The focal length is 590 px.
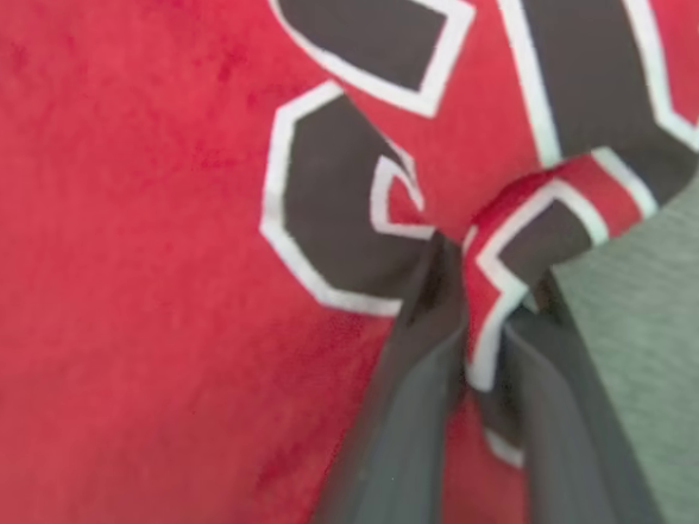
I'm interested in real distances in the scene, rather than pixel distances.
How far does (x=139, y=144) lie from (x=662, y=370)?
0.105 m

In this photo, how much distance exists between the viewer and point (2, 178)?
115 millimetres

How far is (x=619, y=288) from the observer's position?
0.104 metres

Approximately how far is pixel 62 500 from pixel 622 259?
110mm

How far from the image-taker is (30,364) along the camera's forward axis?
0.118m

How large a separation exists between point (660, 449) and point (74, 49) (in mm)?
132

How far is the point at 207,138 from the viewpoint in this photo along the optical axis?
10.6 centimetres

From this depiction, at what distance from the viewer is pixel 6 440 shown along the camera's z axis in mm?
120

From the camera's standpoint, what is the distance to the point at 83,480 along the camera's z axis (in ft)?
0.385

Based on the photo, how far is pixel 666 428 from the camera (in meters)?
0.107

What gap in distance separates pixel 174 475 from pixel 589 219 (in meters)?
0.085

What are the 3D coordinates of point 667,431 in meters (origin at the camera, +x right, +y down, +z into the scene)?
(0.062, 0.034, 0.107)

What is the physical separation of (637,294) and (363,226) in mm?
54

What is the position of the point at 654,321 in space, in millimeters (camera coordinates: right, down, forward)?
(58, 12, 104)

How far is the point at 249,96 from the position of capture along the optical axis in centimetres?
10.2

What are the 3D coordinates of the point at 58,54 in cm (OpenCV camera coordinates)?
(-5.1, -3.7, 11.0)

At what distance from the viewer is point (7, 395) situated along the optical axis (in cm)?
11.9

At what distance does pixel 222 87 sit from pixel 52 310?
5.0cm
